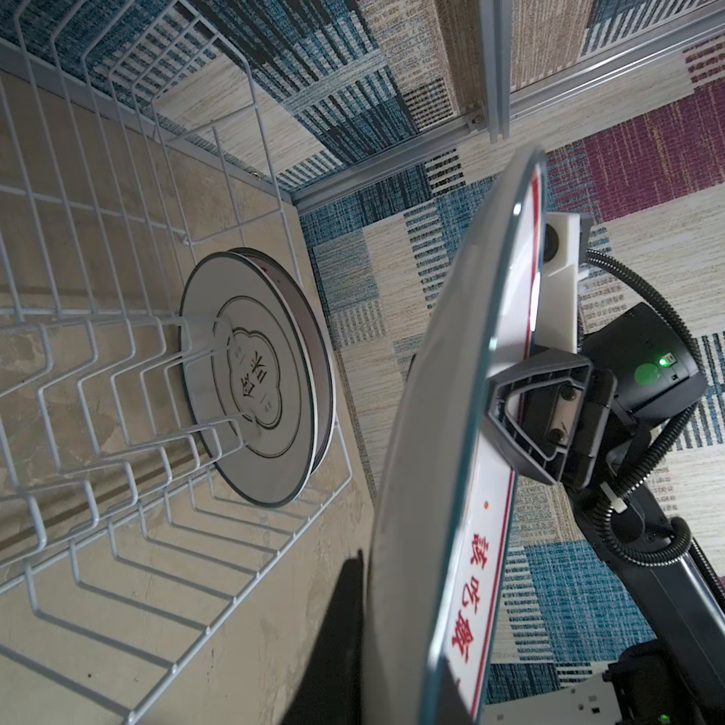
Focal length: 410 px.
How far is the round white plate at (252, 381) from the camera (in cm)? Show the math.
Physical span ≈ 19.5 cm
Opposite edges: (220, 252), (276, 505)
Apparent span = √((276 - 220)² + (505 - 252)²) = 259 px
Distance = focal length · physical span / apparent span = 410 · 19.5 / 259 = 30.9 cm
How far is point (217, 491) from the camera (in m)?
0.411
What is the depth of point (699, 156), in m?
0.603
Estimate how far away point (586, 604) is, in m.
0.719
